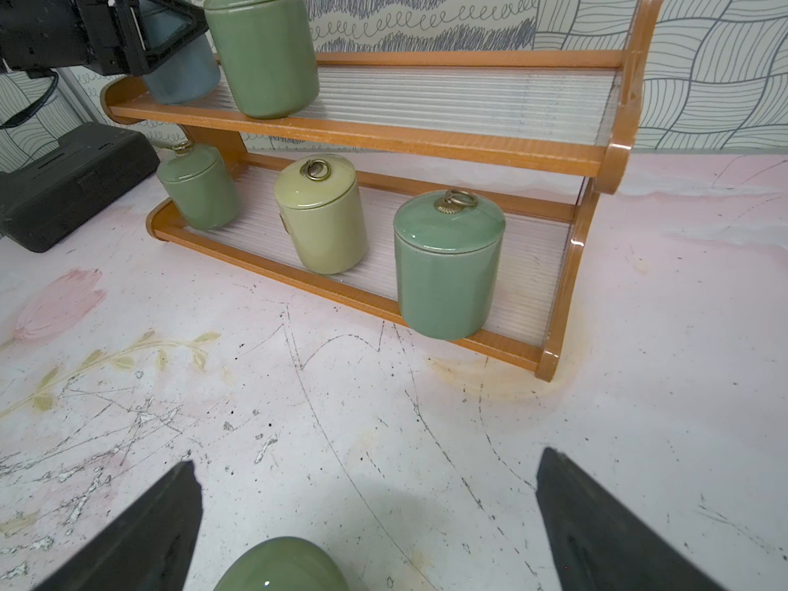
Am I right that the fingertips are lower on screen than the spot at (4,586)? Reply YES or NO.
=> NO
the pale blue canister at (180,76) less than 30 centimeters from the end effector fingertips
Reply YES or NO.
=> NO
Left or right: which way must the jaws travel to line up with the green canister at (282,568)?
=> Left
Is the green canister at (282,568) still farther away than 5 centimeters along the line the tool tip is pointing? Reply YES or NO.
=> NO
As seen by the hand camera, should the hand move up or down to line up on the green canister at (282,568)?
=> Down
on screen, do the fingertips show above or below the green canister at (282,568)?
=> Above
